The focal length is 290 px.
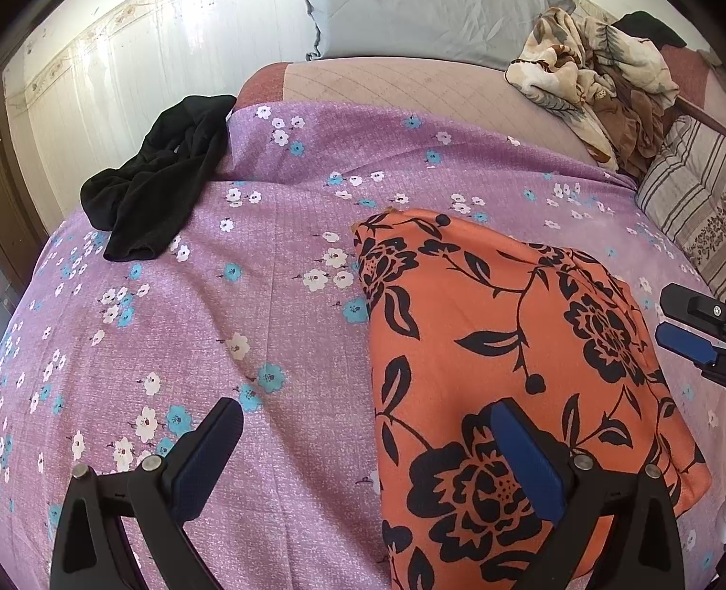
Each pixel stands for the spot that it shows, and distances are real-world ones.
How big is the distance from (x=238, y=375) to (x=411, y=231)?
158mm

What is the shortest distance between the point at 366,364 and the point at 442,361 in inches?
3.29

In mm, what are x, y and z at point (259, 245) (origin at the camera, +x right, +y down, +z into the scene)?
(-112, -54, 301)

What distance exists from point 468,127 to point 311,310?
365mm

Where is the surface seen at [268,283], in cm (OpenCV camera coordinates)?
(-8.6, -1.2, 26.0)

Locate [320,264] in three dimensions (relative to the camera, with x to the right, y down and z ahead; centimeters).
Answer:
(-4.0, -2.9, 27.6)

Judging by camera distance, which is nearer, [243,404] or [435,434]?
[435,434]

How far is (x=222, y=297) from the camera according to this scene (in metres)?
0.248

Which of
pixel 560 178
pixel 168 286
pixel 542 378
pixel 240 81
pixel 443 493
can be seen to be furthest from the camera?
pixel 240 81

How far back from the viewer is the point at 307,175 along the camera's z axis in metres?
0.418

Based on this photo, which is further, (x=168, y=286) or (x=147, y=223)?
(x=147, y=223)

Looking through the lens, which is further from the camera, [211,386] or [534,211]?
[534,211]

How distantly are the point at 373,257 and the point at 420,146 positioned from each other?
0.299 meters

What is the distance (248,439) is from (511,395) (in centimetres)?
15.4

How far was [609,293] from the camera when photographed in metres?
0.173

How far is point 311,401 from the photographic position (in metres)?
0.181

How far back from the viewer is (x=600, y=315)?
5.76 inches

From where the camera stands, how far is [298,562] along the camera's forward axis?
0.105 metres

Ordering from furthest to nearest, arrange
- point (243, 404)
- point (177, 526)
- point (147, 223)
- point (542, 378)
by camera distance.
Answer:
point (147, 223), point (243, 404), point (542, 378), point (177, 526)

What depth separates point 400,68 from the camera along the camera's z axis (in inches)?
15.15

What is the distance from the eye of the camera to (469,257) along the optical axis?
0.170 meters

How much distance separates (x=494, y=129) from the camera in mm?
388

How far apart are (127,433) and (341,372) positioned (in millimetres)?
177
